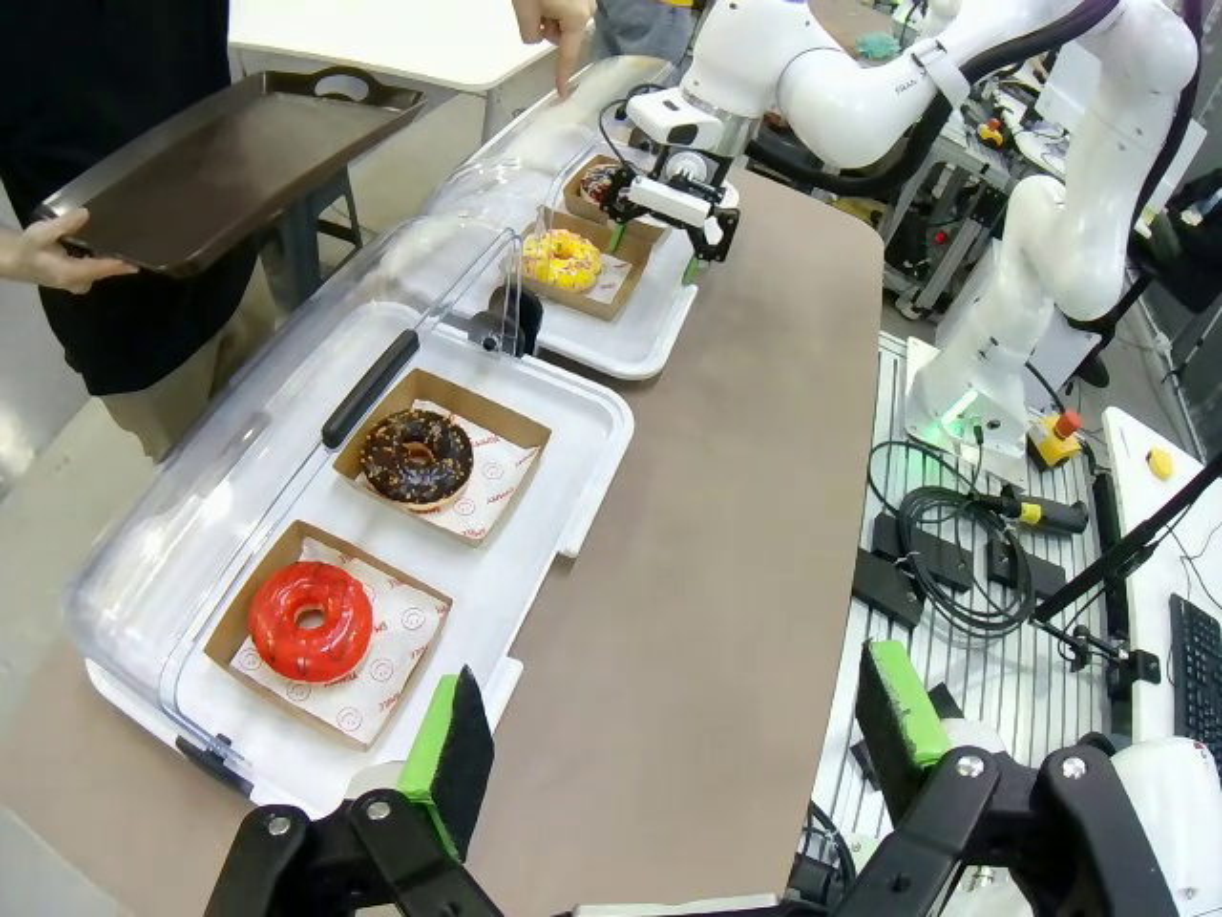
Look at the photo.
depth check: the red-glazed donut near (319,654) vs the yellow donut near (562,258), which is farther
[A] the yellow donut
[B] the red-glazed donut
A
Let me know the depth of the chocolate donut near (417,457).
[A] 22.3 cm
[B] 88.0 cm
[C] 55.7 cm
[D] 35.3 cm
C
